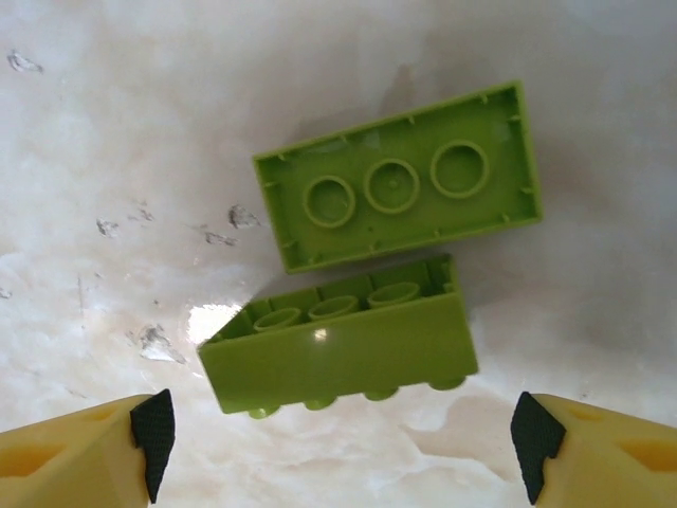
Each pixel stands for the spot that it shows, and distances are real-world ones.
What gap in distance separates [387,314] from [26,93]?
0.130m

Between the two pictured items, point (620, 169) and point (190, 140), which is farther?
point (190, 140)

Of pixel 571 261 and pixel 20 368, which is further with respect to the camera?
pixel 20 368

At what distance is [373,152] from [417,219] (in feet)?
0.062

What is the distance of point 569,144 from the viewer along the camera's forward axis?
10.1 cm

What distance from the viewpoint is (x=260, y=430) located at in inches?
5.62

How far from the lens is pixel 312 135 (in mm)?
113

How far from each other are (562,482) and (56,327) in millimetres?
162

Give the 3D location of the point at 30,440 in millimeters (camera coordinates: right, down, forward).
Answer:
(-53, 31, 70)

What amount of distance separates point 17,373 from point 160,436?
4.36 inches

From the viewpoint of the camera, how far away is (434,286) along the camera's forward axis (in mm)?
113

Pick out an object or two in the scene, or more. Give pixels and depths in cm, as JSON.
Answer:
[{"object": "tipped brick", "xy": [339, 344], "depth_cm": 9.1}, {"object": "upturned brick", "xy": [401, 178], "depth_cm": 10.0}, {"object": "table", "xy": [106, 159], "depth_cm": 12.7}]

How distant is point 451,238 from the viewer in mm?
96

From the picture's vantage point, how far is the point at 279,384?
97 mm

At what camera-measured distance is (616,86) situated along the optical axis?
96 millimetres

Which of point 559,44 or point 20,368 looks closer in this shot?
point 559,44

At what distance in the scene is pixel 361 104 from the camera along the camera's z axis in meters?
0.108

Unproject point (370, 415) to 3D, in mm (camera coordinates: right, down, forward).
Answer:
(10, 50, 132)
